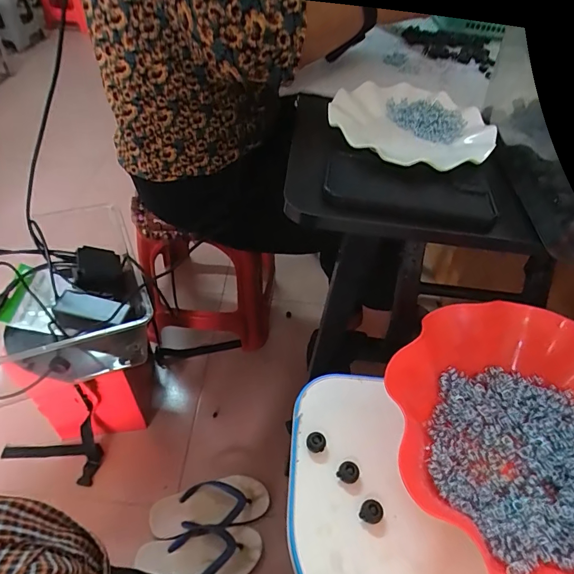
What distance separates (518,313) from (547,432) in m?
0.101

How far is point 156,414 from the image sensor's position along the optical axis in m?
1.022

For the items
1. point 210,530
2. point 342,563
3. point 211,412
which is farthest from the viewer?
point 211,412

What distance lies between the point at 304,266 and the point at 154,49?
91.5cm

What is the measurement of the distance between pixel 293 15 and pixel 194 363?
0.869m

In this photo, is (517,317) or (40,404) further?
(40,404)

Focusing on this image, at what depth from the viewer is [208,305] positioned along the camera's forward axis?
1.274 m

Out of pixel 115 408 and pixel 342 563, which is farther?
pixel 115 408

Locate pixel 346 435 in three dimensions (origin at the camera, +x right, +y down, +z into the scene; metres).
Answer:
(0.050, 0.124, 0.345)

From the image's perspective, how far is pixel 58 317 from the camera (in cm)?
71.6

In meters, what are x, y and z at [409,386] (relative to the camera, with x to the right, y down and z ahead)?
(0.099, 0.080, 0.332)

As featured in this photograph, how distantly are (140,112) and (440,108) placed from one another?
42.9 centimetres

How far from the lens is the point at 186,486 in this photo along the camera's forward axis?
91.8 cm

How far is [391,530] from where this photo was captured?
0.982 ft

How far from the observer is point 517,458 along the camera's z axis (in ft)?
1.096

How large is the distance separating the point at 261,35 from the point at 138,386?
0.943 meters

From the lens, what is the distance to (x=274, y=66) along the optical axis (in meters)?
0.459

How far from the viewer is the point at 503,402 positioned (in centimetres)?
36.2

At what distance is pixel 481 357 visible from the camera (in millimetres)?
379

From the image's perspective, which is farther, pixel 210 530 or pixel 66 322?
pixel 210 530

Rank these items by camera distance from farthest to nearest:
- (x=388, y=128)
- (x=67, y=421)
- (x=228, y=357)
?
(x=228, y=357)
(x=67, y=421)
(x=388, y=128)

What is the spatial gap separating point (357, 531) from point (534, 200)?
0.328 metres

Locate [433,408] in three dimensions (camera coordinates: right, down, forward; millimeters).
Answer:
(125, 104, 354)
